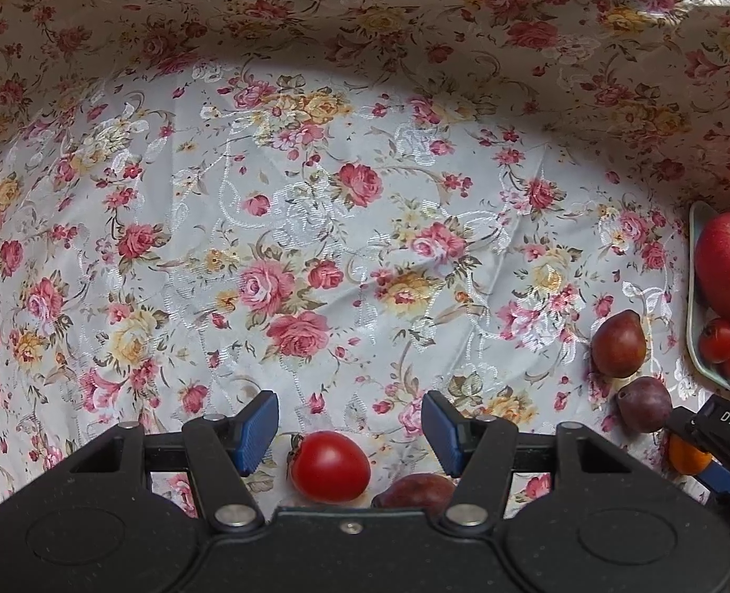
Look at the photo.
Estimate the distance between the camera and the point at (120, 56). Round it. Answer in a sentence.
The camera depth at the point at (120, 56) is 21 cm.

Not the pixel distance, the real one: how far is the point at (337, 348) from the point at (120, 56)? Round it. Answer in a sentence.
The Euclidean distance from the point at (337, 348) to the point at (120, 56) measures 27 cm.

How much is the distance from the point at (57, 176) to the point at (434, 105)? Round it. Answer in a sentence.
In the real scene, the point at (57, 176) and the point at (434, 105) are separated by 26 cm, point to point.

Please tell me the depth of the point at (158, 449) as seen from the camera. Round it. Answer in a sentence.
Measured from the camera, the point at (158, 449) is 9 cm away.

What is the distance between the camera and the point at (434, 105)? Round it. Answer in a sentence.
The range from the camera to the point at (434, 105) is 23 cm.

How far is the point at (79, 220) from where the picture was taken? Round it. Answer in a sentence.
Looking through the camera, the point at (79, 220) is about 19 cm away.

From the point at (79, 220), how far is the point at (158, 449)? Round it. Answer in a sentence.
The estimated distance from the point at (158, 449) to the point at (79, 220) is 18 cm.

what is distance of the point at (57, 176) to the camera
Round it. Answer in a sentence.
The depth of the point at (57, 176) is 20 cm.

